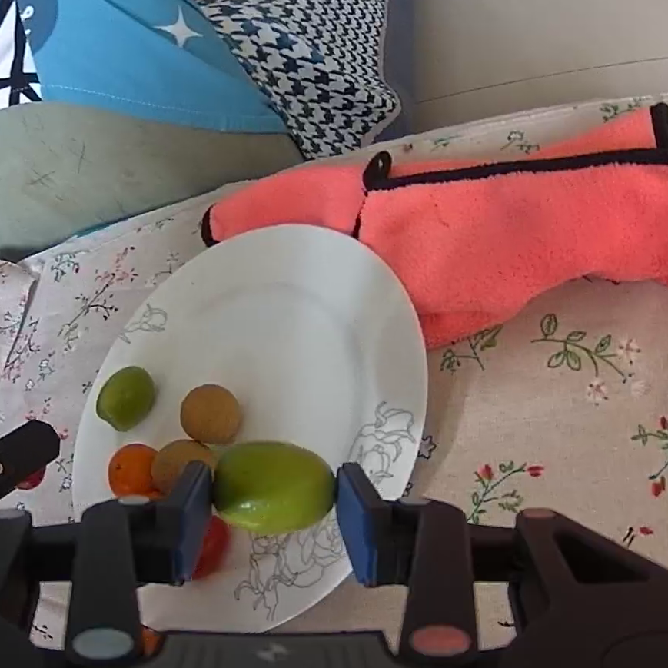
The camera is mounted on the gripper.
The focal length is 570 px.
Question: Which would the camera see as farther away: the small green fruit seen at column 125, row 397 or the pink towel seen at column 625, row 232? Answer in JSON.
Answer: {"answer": "small green fruit"}

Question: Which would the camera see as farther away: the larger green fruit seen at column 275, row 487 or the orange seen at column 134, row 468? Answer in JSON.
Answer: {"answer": "orange"}

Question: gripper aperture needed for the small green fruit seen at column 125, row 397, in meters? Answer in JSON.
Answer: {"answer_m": 0.029}

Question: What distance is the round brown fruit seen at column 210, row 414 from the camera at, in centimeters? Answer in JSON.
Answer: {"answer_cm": 25.4}

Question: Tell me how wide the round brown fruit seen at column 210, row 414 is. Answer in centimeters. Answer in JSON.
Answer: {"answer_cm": 2.8}

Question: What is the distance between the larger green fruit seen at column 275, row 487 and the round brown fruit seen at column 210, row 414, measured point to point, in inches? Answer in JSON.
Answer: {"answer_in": 4.9}

